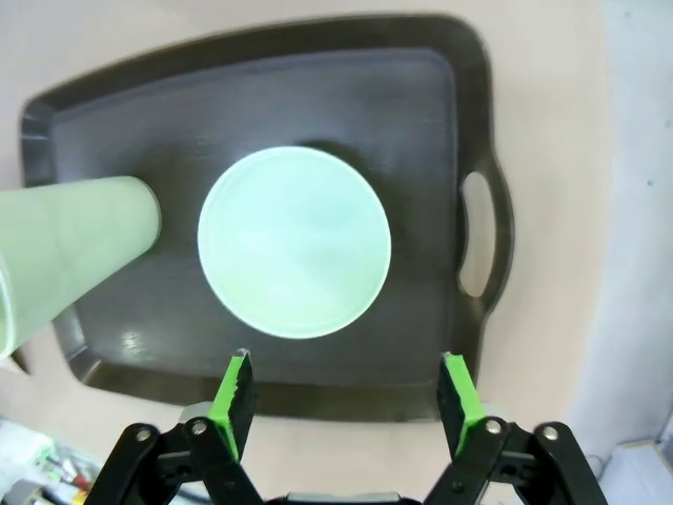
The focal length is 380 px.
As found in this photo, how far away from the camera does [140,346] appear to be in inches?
12.69

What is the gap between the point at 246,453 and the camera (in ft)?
1.152

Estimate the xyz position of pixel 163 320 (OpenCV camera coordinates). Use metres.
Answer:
(-0.153, 0.054, 0.308)

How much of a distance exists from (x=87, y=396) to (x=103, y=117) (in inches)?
12.45

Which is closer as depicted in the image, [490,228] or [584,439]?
[490,228]

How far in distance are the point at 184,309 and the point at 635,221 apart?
4.575 ft

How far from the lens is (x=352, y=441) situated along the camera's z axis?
32.8 cm

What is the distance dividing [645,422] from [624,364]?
0.478 m

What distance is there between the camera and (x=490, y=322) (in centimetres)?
27.8

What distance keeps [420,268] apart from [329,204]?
0.256ft

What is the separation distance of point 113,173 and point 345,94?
0.197 metres

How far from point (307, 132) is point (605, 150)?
0.218 meters

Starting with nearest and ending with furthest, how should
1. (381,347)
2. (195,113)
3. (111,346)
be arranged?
(195,113) < (381,347) < (111,346)

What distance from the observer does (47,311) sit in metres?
0.159

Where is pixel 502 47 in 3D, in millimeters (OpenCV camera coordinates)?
(111, -144, 217)

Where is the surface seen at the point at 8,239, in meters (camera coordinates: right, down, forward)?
(-0.150, -0.009, 0.128)

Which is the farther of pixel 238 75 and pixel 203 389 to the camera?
pixel 203 389

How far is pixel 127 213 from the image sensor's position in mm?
236

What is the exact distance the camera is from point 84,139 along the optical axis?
0.877 feet

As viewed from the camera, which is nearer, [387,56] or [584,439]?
[387,56]

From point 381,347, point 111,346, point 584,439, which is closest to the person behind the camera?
point 381,347

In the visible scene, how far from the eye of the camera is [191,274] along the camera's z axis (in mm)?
290

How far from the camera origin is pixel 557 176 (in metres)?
0.239
